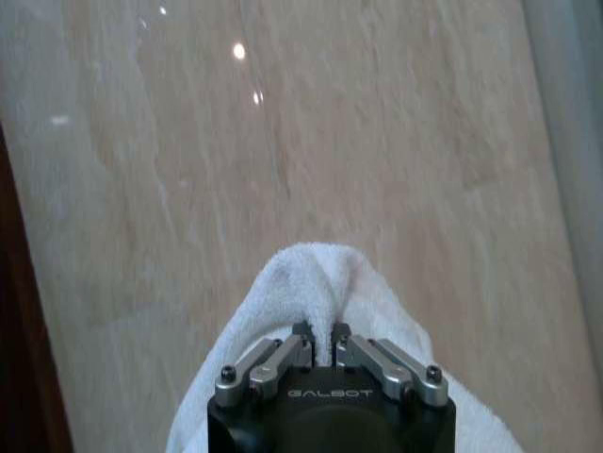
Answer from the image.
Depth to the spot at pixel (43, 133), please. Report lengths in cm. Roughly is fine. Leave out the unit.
29

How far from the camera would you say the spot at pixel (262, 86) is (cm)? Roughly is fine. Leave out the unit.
29

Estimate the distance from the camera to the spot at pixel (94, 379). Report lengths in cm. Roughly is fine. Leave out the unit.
29

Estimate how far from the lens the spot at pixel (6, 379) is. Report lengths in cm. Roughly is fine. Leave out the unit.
27

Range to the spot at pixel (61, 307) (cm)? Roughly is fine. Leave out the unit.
29

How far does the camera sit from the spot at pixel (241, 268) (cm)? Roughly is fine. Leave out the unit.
29

